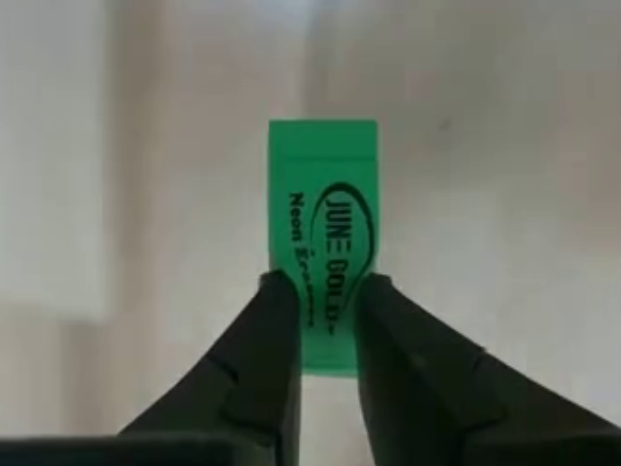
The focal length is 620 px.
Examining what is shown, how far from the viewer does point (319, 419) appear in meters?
0.163

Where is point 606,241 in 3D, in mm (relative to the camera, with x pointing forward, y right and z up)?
(132, 62, -2)

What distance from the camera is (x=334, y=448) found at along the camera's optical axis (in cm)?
16.7

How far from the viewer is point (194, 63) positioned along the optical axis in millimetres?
126

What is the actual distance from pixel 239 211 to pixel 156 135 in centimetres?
2.5

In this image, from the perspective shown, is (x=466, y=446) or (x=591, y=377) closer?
(x=466, y=446)

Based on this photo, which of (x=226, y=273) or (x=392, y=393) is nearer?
(x=392, y=393)

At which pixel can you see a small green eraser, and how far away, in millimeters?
(326, 228), 99 millimeters

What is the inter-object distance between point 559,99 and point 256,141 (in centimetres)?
6.1

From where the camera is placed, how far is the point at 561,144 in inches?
4.88

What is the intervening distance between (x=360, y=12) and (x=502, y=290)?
0.223ft

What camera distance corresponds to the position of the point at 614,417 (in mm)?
150

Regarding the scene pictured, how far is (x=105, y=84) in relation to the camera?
0.429 feet

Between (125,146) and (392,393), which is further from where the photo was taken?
(125,146)

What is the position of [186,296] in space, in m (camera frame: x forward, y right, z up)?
(0.152, -0.031, -0.015)

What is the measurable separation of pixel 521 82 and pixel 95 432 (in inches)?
5.73

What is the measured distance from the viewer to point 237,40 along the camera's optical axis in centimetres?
12.3

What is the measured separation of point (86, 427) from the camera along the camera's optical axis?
0.176 m
